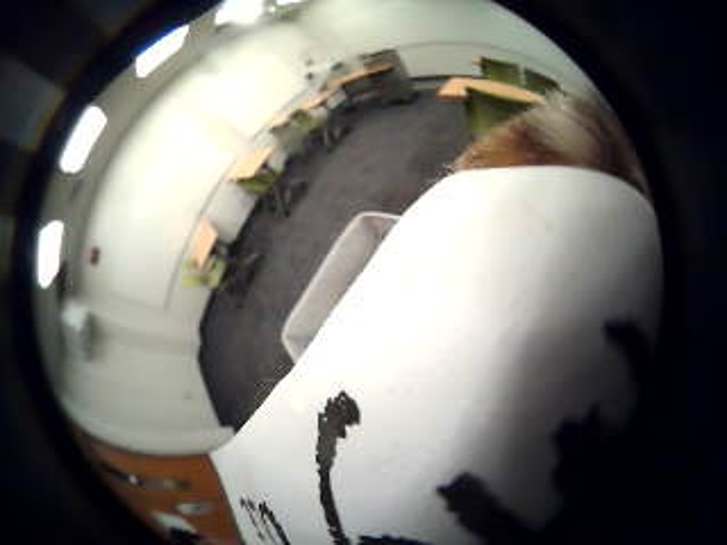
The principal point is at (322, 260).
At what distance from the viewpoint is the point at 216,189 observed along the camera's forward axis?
241.9 centimetres

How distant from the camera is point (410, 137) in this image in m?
1.656

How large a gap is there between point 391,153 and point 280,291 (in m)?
1.963

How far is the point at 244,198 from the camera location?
2.748m

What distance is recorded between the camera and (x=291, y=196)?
2.395m

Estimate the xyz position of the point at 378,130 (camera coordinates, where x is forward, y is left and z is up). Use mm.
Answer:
(2004, -755, 1797)

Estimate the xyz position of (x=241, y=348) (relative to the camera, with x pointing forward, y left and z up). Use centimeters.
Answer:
(183.5, 96.3, -104.5)

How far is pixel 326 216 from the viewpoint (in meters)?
1.851

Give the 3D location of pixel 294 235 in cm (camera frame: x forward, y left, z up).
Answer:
(203.4, 33.8, 30.4)

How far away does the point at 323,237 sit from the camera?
69.16 inches

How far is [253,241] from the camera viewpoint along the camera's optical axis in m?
2.507

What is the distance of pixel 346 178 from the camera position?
6.319 ft

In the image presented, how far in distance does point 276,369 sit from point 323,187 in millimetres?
2092

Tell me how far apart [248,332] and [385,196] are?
6.771 ft

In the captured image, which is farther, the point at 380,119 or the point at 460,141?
the point at 380,119

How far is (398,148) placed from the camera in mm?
1675

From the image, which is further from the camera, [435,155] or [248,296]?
[248,296]

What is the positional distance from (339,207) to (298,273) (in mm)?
802

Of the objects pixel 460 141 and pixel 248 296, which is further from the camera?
pixel 248 296

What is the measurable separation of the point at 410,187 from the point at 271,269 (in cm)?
170.0

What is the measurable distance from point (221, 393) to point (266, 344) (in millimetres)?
1220
